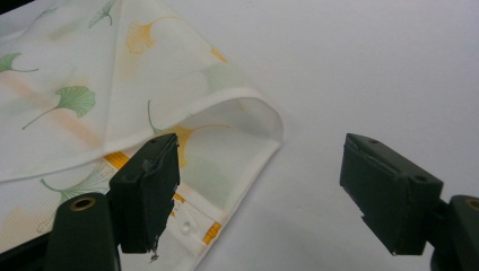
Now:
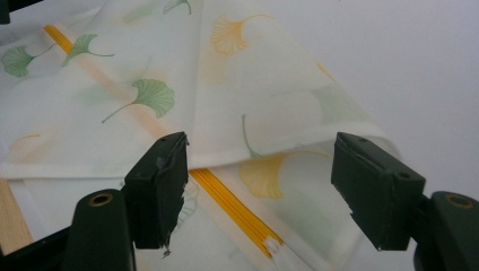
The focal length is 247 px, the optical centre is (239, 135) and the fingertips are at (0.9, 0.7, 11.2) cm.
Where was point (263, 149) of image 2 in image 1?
[163, 125]
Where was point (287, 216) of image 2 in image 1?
[190, 179]
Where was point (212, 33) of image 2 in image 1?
[127, 37]
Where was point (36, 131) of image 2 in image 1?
out of view
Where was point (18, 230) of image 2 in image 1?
out of view
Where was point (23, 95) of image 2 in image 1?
out of view
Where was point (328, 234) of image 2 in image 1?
[225, 188]
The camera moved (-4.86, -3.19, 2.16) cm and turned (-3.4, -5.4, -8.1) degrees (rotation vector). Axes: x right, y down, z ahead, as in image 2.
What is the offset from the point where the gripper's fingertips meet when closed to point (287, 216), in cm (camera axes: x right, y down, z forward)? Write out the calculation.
In image 1: (190, 179)
Lens distortion: small
With the camera's turn undone = (190, 179) rotated by (3.4, 5.4, 8.1) degrees = (210, 158)
Shift in x = 210 − 287 = -77 px
Pixels from centre = 210 − 239 = -29 px
Depth = (focal length × move right − pixels from centre × move ahead) ÷ shift = (247 × (-4.86) − (-29) × 2.16) ÷ (-77) = (-1200.42 − (-62.64)) ÷ (-77) = -1137.78 ÷ (-77) = 14.8 cm
Right of the camera = (x − centre x) × depth ÷ focal length = (287 − 239) × 14.8 ÷ 247 = 2.9 cm
Down from the camera = (y − centre y) × depth ÷ focal length = (216 − 135) × 14.8 ÷ 247 = 4.9 cm
From the fingertips = (right, down, depth) − fingertips = (2.9, 4.9, 14.8) − (0.9, 0.7, 11.2) = (2.0, 4.2, 3.6) cm
If I closed now, would that point be between the fingertips? no
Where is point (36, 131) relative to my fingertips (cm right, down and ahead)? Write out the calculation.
In image 1: out of view, so can't triangulate
Depth by eye ≈ 20.9 cm
Right of the camera ≈ -17.4 cm
Down from the camera ≈ -0.3 cm
From the fingertips = (right, down, depth) − fingertips = (-17.4, -0.3, 20.9) − (0.9, 0.7, 11.2) = (-18.3, -1.0, 9.7) cm
If I closed now, would that point be between the fingertips? no
